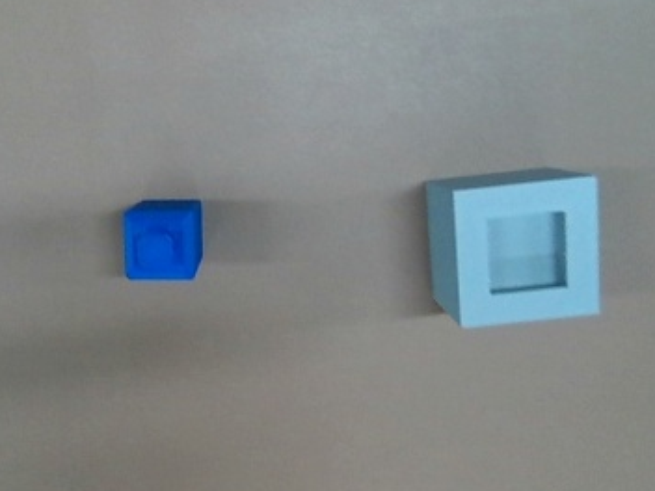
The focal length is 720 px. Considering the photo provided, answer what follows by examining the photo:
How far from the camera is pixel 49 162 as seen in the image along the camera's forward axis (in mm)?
510

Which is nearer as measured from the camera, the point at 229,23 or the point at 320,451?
the point at 229,23

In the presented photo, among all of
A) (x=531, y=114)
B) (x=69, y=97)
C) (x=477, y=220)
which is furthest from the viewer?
(x=531, y=114)

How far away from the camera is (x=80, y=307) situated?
53.1 cm

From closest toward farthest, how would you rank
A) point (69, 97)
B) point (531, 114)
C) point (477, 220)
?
point (477, 220)
point (69, 97)
point (531, 114)

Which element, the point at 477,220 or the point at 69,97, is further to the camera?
the point at 69,97

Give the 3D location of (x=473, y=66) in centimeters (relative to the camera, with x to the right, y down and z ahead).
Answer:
(10.3, -12.8, 52.6)

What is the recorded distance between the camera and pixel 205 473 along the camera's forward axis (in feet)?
1.844

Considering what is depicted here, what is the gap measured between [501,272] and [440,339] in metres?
0.097

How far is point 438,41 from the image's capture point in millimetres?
521

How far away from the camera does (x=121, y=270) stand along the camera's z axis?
20.81 inches

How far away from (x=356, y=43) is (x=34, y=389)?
0.357 m

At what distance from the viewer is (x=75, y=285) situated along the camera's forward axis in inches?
20.77

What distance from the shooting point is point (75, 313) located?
0.531 metres

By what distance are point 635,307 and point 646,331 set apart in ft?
0.072

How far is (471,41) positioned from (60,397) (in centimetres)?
40.7

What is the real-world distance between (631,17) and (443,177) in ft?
0.560

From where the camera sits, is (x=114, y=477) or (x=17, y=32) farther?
(x=114, y=477)

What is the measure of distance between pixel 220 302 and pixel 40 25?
239 mm

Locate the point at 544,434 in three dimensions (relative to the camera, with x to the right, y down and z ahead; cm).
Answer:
(17.0, 15.0, 58.2)

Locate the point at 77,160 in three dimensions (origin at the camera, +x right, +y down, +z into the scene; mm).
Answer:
(-183, -62, 512)

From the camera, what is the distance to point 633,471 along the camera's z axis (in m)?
0.594

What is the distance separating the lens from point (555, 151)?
1.779 ft
